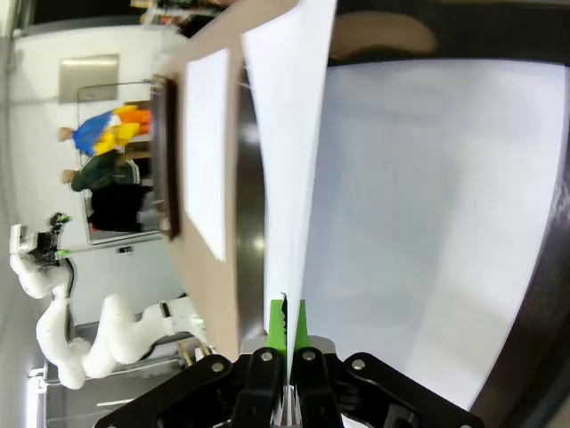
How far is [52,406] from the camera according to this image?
2608mm

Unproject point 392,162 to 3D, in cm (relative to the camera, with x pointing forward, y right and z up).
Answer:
(16.0, 5.5, 3.2)

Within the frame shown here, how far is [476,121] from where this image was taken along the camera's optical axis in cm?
11.4

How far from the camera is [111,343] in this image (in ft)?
2.812

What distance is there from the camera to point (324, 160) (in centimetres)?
21.3

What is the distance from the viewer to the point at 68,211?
369.5 cm

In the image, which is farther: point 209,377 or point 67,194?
point 67,194

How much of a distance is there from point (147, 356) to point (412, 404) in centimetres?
106.0

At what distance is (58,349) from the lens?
871 millimetres

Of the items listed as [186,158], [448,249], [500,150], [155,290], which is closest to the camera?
[500,150]

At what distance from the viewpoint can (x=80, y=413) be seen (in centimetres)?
265.5

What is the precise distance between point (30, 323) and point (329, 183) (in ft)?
15.991

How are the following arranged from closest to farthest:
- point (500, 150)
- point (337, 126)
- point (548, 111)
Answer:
point (548, 111) → point (500, 150) → point (337, 126)

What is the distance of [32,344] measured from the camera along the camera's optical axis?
3.127 m

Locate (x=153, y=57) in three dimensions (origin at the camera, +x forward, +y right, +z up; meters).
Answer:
(3.453, -1.689, 2.105)

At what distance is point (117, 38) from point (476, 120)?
462.2cm

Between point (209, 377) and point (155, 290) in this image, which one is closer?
point (209, 377)

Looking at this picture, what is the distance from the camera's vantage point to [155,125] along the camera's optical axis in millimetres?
837

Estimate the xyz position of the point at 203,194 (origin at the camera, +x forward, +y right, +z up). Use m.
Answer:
(0.511, -0.136, 0.047)

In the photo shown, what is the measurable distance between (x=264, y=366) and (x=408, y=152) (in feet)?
0.390

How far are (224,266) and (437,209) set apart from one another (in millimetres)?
368

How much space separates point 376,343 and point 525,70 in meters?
0.168

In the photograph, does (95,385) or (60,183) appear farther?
(60,183)
